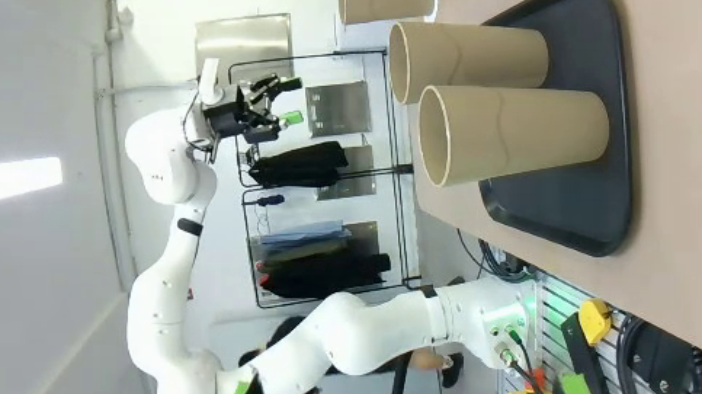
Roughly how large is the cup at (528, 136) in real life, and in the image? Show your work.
Real size ≈ 17.2 cm
Endpoints: (420, 136), (608, 136)
Size in pixels = 608 − 420 = 188 px
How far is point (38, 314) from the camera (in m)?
2.45
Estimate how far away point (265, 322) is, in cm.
425.2
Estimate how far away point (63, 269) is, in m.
2.85
